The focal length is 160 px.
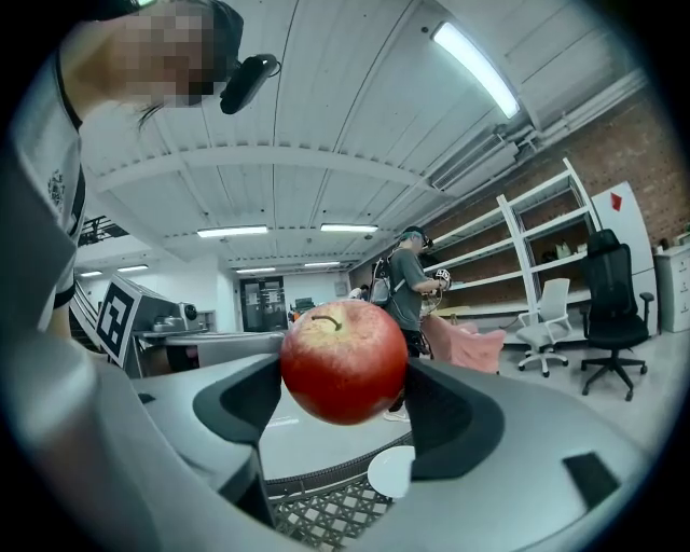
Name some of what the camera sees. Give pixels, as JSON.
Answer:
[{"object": "plate", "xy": [391, 470]}, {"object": "apple", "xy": [343, 362]}]

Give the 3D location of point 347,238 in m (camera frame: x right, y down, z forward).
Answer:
(0.025, -0.950, 4.317)

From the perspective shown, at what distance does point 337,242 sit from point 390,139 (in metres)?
3.06

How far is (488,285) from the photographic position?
6.839ft

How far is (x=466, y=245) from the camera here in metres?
2.46

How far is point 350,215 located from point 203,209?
2647 mm

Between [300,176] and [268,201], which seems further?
[268,201]

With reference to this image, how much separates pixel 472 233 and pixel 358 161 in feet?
7.06

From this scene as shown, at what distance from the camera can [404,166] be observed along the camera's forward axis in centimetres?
202.2

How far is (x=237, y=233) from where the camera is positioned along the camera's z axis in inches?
87.39

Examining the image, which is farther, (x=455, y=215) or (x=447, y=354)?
(x=455, y=215)

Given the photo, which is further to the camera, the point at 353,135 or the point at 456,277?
the point at 456,277

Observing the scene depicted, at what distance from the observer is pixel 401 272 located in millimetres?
1118

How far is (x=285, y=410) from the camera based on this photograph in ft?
4.35

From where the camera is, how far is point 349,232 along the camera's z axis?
3936 mm

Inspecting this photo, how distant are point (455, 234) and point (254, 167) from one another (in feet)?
9.60

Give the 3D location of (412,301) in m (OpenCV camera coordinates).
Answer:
(0.461, 0.193, 1.087)

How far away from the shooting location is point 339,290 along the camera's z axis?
568.3 centimetres
